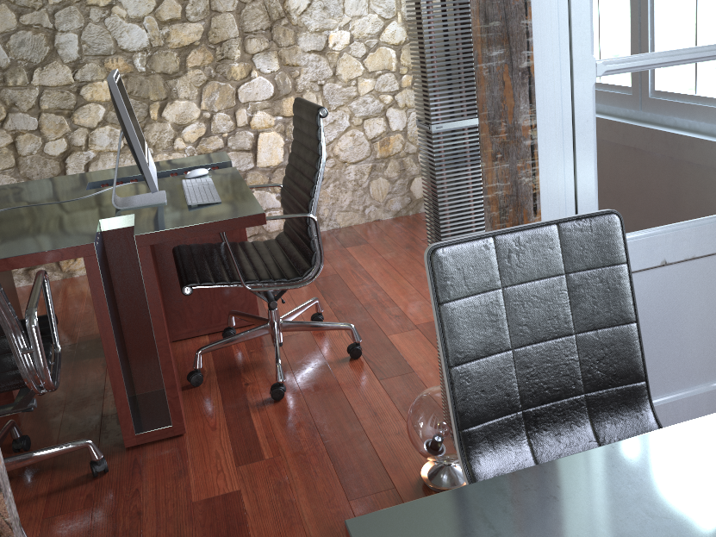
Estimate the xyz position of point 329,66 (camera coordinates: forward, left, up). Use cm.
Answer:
(454, 17, 122)

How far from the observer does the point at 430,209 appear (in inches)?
71.5

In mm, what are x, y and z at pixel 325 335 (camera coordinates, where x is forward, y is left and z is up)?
(3346, 141, -289)

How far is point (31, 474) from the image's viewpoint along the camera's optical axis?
260cm

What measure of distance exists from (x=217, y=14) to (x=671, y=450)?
377 centimetres

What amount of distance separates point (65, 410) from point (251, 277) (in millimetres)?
898

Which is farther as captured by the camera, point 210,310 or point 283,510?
point 210,310

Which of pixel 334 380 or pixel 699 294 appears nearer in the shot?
pixel 699 294

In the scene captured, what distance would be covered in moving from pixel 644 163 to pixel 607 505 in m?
1.07

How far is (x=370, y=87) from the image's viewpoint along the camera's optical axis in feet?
15.2

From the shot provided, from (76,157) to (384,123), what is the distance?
182 centimetres

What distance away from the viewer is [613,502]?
3.61 feet

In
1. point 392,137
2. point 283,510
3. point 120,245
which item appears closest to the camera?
point 283,510

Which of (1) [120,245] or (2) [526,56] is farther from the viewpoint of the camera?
(1) [120,245]

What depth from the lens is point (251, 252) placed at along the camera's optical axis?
10.2 feet

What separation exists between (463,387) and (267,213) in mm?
3368

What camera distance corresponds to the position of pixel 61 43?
4.13 meters

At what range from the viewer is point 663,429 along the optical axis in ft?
4.09

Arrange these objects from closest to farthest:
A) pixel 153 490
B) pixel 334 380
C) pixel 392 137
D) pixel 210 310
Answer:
pixel 153 490
pixel 334 380
pixel 210 310
pixel 392 137

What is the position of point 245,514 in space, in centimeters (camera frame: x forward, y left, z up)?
(226, 32, -70)

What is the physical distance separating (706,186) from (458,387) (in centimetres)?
98

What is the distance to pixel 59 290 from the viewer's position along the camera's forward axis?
432 centimetres

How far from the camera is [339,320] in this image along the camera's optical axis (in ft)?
11.4
